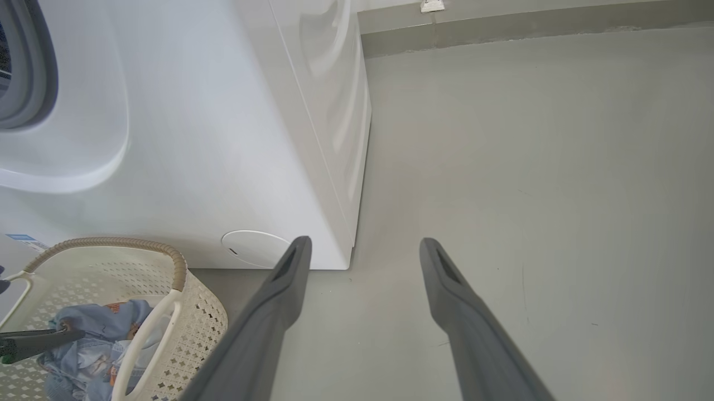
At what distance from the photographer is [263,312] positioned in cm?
6.6

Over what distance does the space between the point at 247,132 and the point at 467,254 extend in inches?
12.61

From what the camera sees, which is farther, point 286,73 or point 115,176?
point 115,176

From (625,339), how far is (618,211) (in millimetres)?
181

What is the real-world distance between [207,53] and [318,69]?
4.94 inches

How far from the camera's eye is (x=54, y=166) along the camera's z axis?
0.291m

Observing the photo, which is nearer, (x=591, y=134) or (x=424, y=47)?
(x=591, y=134)

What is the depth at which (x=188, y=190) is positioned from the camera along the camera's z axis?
0.273 meters

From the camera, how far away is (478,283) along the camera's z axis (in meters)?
0.353

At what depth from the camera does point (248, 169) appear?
239 millimetres

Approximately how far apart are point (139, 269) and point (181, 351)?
181mm

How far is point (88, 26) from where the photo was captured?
0.553ft

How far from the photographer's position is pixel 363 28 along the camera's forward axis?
788mm

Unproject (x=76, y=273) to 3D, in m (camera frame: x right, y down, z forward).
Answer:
(-0.411, 0.112, 0.388)

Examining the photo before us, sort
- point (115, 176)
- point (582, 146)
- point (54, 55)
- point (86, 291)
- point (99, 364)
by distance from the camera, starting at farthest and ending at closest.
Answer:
point (582, 146) → point (86, 291) → point (99, 364) → point (115, 176) → point (54, 55)

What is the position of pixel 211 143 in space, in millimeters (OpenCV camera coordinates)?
(-115, -43, 220)

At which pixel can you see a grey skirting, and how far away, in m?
[529,28], 0.702 m

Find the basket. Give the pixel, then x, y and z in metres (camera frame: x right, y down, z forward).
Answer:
(201, 317), at (-0.179, 0.141, 0.317)

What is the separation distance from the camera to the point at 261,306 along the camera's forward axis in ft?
0.222
